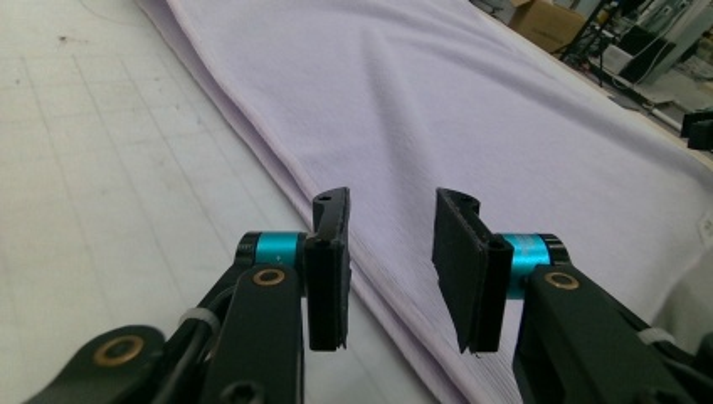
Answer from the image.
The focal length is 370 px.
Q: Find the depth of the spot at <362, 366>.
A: Approximately 0.123 m.
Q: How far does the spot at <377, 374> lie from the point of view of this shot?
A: 0.123 m.
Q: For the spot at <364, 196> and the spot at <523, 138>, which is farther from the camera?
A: I'd go with the spot at <523, 138>.
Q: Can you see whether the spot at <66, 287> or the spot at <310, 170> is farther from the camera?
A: The spot at <310, 170> is deeper.
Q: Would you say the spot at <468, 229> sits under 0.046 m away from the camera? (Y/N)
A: N
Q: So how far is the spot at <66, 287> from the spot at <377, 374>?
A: It's about 0.102 m.
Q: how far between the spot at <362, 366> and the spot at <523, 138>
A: It comes to 0.227 m.
